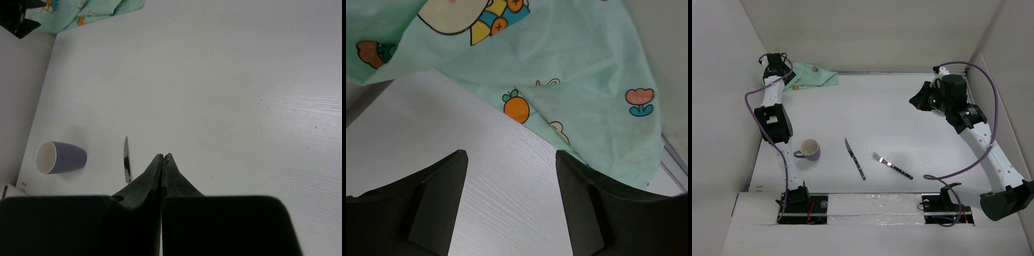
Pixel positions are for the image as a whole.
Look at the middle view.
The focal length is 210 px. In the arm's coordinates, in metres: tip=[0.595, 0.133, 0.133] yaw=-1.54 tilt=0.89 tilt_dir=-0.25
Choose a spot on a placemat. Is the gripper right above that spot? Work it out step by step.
Placemat: pixel (570, 69)
Going straight down, the gripper lands at: (485, 140)
Gap right in the image ≈ 0.093 m
Gap up in the image ≈ 0.081 m
Image right, in the arm's axes = (cos(yaw), sin(yaw)) = (cos(-1.54), sin(-1.54)) = (0.031, -1.000)
Image up, in the arm's axes = (-sin(yaw), cos(yaw)) = (1.000, 0.031)
Move = gap right × image right + gap up × image up = 0.093 × (0.031, -1.000) + 0.081 × (1.000, 0.031) = (0.084, -0.090) m
Target = tip + move = (0.595, 0.133) + (0.084, -0.090) = (0.679, 0.043) m
Length of the move = √(0.084² + (-0.090)²) = 0.123 m
Lined up (within 0.02 m)? 0.123 ≥ 0.02, so no
